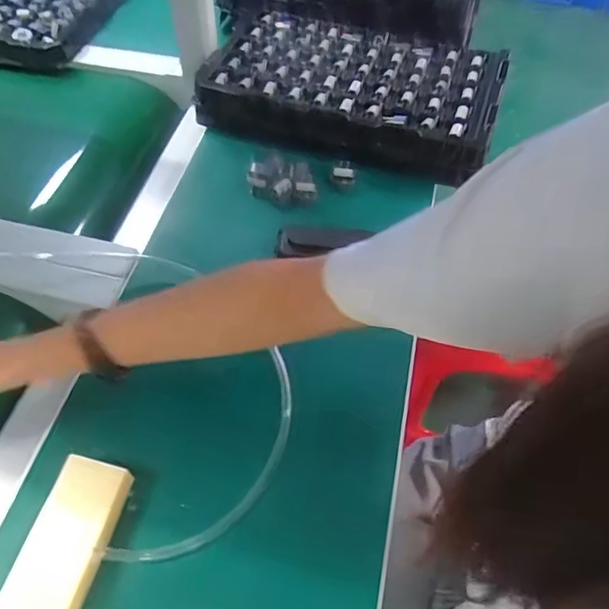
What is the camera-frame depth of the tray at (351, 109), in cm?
72.8
